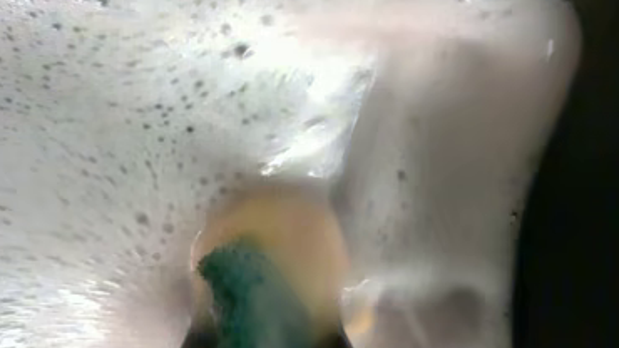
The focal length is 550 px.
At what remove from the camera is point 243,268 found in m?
0.087

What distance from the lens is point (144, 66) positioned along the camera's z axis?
9.0cm

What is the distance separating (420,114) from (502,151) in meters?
0.019

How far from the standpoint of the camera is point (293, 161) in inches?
3.95

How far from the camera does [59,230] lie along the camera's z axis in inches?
3.74

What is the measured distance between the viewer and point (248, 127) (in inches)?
3.80

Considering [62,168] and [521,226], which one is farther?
[521,226]

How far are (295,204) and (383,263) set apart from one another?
22 mm

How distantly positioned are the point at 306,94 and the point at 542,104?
1.84 inches

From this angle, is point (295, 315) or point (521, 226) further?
point (521, 226)

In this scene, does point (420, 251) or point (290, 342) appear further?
point (420, 251)

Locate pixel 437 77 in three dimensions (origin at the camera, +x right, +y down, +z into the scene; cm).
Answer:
(2.4, -1.8, 10.1)

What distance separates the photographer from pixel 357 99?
99 mm

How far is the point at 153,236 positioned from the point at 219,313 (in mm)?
24

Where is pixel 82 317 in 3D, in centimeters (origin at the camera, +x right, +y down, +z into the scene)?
(-4.2, 2.6, 10.0)

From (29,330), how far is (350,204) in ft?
0.209

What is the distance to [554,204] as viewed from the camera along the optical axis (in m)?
0.109

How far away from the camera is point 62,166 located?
0.092 meters

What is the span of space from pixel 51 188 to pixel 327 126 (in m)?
0.050

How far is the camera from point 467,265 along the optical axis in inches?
4.46

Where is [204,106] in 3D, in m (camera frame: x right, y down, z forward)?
(-0.018, -0.012, 0.094)
